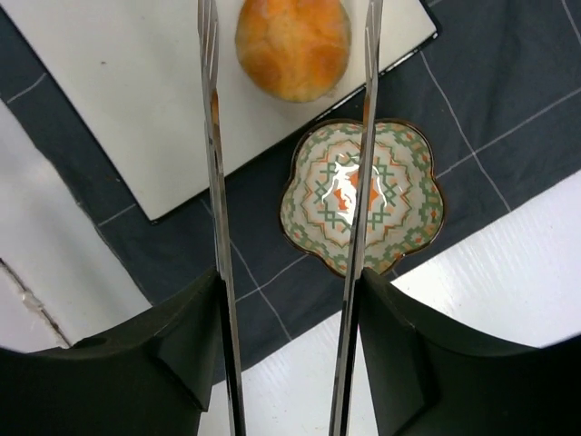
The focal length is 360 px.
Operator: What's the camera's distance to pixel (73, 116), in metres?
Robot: 0.239 metres
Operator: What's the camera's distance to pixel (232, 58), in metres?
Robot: 0.225 metres
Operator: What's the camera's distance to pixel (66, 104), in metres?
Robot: 0.238 metres
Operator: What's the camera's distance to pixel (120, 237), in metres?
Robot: 0.256 metres
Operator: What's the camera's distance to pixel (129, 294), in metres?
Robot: 0.266 metres
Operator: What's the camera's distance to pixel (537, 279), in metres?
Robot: 0.258 metres
